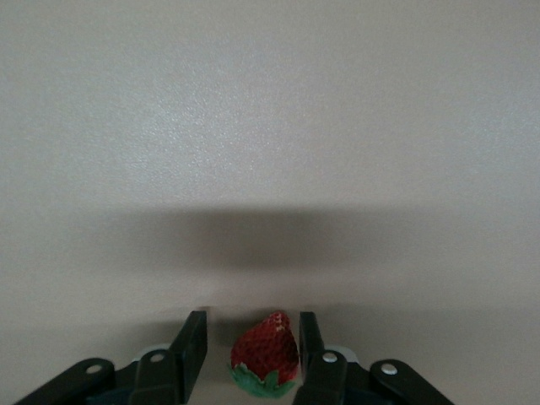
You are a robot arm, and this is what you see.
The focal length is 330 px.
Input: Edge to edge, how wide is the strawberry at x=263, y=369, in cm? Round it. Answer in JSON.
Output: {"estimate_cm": 3}
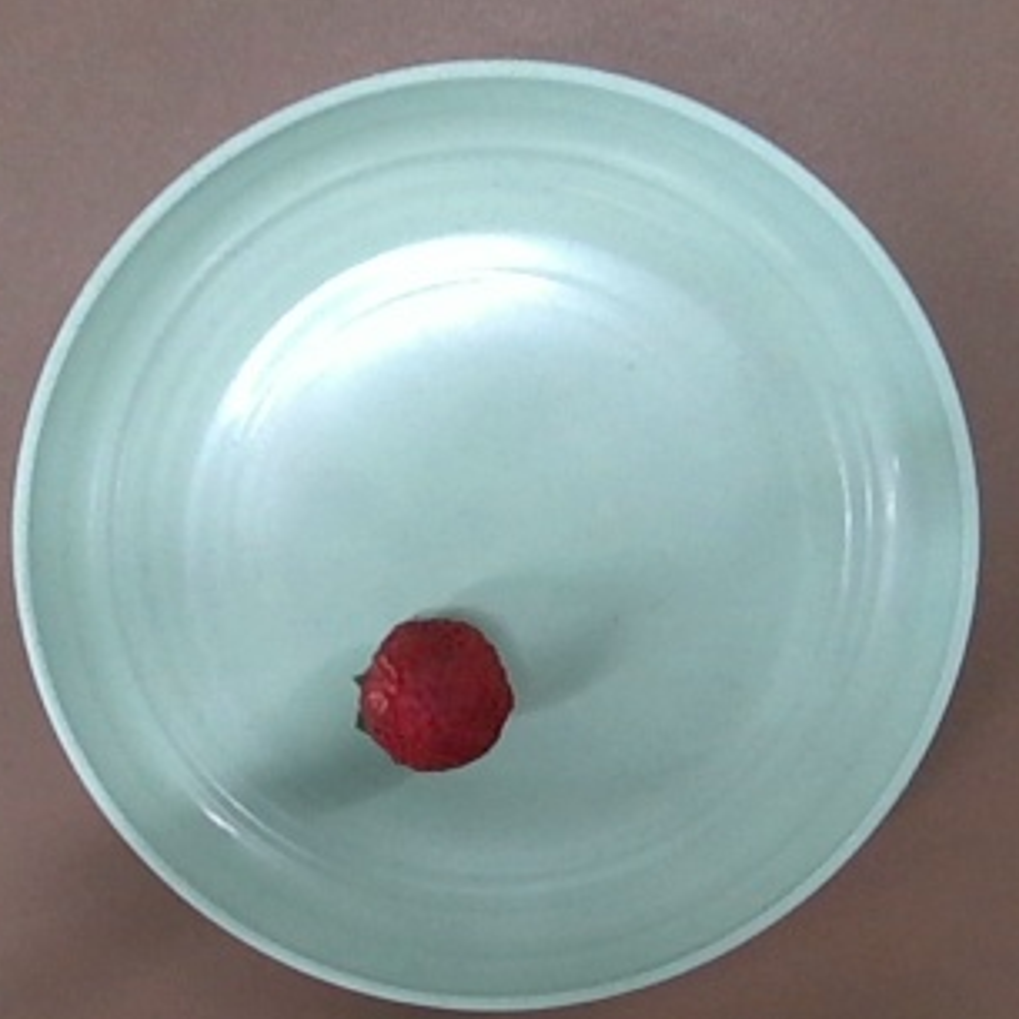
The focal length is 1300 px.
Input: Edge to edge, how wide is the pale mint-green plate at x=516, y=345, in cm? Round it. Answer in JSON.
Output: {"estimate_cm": 20}
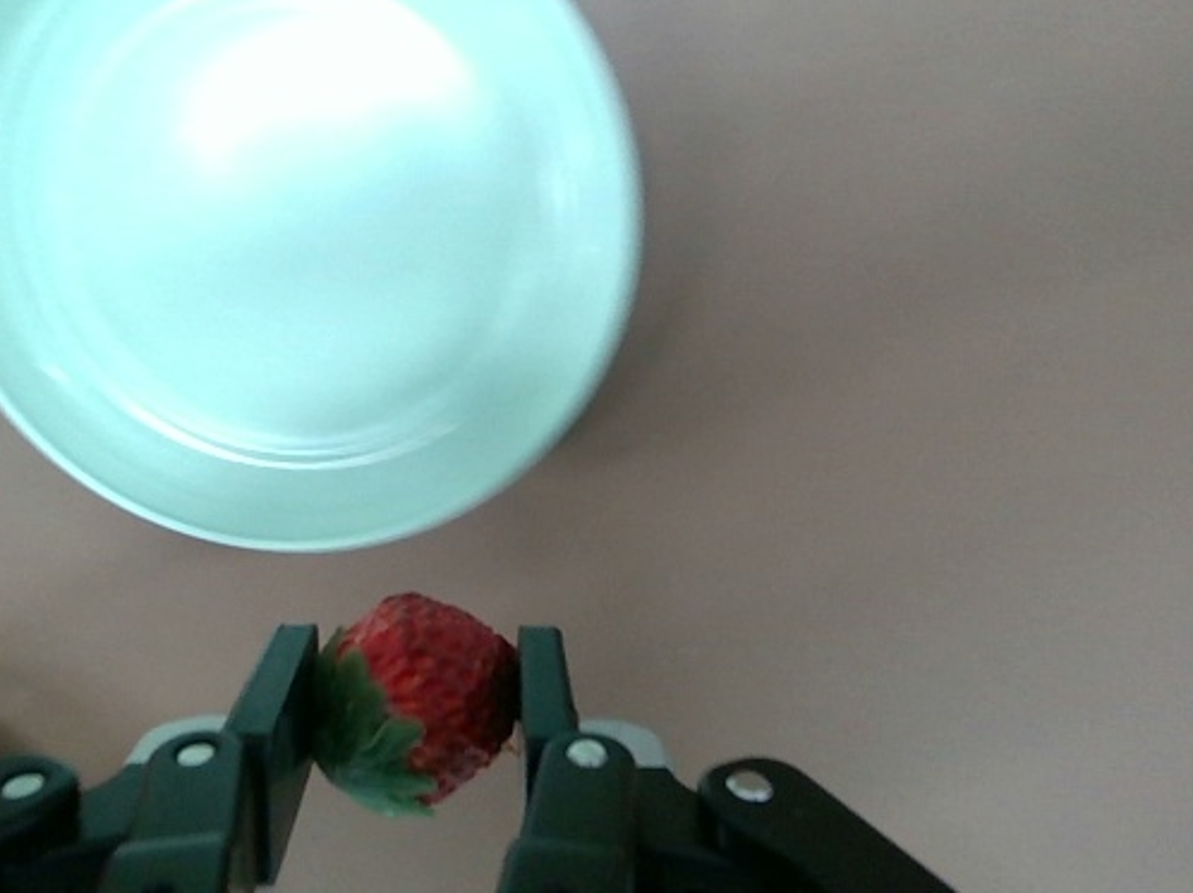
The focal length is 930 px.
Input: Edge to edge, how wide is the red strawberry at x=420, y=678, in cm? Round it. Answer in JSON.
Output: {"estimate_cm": 3}
